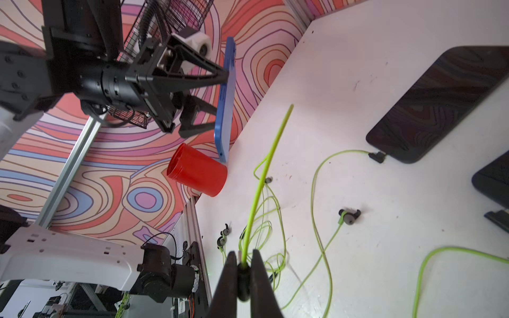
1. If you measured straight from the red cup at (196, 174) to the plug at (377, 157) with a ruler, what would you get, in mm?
Around 421 millimeters.
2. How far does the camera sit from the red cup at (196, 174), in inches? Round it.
Around 20 inches.
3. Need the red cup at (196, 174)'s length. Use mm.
Around 184 millimeters.
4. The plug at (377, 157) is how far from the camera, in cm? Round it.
Around 25 centimeters.
